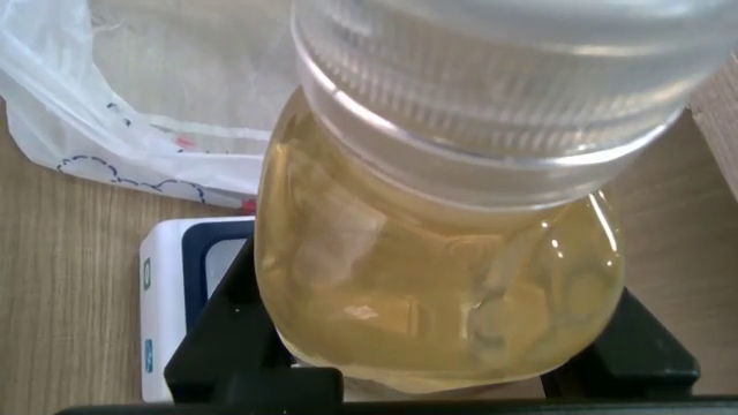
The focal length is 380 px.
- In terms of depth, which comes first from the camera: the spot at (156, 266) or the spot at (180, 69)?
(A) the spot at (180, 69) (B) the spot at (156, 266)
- B
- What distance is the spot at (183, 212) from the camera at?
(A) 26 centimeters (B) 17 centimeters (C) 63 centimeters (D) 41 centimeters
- A
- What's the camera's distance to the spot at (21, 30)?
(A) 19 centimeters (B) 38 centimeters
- A
